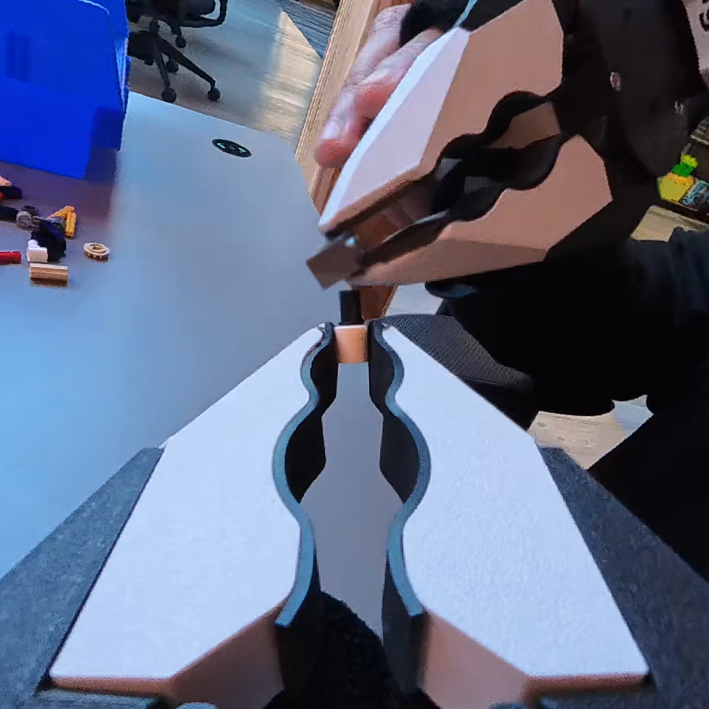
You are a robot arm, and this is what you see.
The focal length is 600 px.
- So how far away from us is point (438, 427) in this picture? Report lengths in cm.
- approximately 10.0 centimeters
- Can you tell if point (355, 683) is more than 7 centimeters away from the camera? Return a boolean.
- true
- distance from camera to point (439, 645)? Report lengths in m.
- approximately 0.067 meters
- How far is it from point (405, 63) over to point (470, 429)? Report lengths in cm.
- approximately 12.4 centimeters
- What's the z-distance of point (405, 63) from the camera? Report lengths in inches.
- approximately 7.1 inches
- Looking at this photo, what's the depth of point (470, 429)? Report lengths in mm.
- approximately 100 millimeters
